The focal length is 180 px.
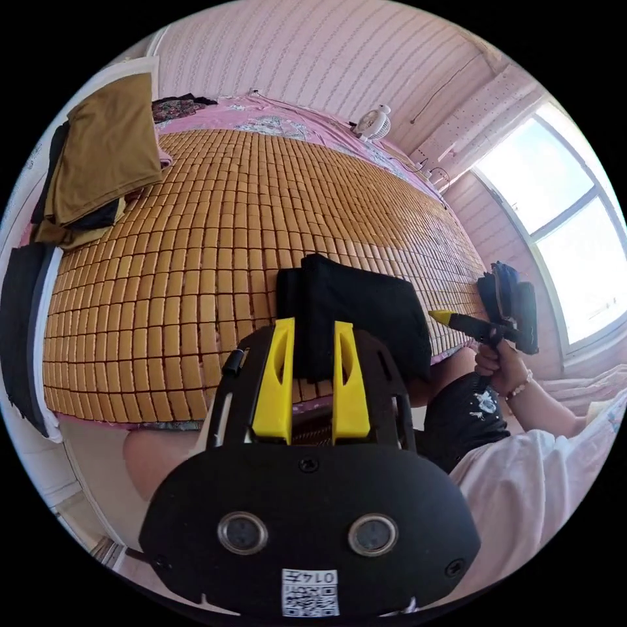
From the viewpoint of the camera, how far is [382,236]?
0.439 m

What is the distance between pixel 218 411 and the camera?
0.212 feet

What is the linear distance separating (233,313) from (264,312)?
44 mm

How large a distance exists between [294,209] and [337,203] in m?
0.142

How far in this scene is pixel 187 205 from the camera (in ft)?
0.836

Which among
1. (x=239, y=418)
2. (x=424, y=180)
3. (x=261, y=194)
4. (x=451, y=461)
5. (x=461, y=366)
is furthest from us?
(x=424, y=180)

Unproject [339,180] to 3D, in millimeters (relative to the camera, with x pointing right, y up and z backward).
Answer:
(77, 432, -473)

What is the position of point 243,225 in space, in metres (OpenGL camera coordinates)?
(-0.125, 0.166, -0.282)

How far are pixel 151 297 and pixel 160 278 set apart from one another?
0.103 ft

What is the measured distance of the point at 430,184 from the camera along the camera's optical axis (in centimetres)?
100.3

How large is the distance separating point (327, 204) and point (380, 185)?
0.370 metres

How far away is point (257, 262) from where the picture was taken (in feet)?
0.894

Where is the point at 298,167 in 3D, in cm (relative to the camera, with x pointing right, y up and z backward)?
(-4.8, 43.8, -42.1)

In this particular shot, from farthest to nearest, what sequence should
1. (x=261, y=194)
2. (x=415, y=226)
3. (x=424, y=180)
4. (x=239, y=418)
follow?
(x=424, y=180) → (x=415, y=226) → (x=261, y=194) → (x=239, y=418)

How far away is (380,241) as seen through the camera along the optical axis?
1.382 ft

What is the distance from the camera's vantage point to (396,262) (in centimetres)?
42.0

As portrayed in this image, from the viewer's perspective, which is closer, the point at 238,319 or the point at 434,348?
the point at 238,319

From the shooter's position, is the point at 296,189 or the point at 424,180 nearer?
the point at 296,189

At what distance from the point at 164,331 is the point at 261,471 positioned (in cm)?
23.2

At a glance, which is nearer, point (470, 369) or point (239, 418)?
point (239, 418)

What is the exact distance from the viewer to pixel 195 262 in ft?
0.760

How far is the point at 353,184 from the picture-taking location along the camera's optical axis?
495 mm

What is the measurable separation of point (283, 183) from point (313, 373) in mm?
426
